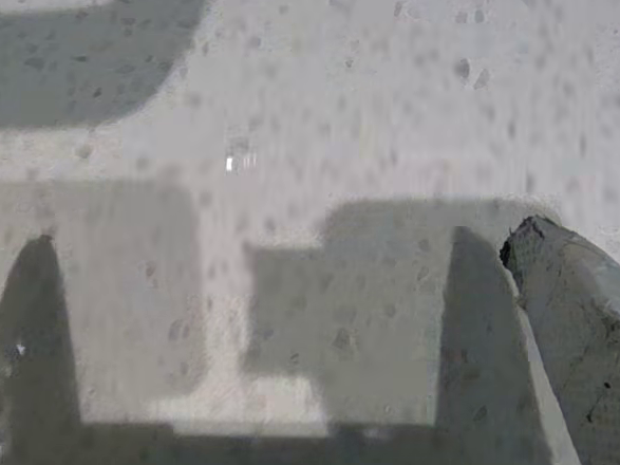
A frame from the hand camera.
ok so the surface at <225, 354> and the counter at <360, 47>, which one is further away from the camera in this shot Answer: counter at <360, 47>
How far does the camera sit from the surface at <218, 317>? Measure in inches. No need to be exact. Number only. Answer: 6
how much deeper in the frame is the surface at <235, 64> than the surface at <446, 411>
Measure in inches. No need to be exact. Number only. Answer: 1
Need depth of the surface at <556, 412> from the camera. Measure in inches. No need to be exact. Number only. Answer: 6
How far away does the surface at <298, 339> sit from the point where this was shot? Measure in inches. No need to be exact. Number only. Answer: 6
Now find how far the counter at <360, 47> is from the surface at <446, 411>. Measure in inches. No need to be exact. Number only. Answer: 4
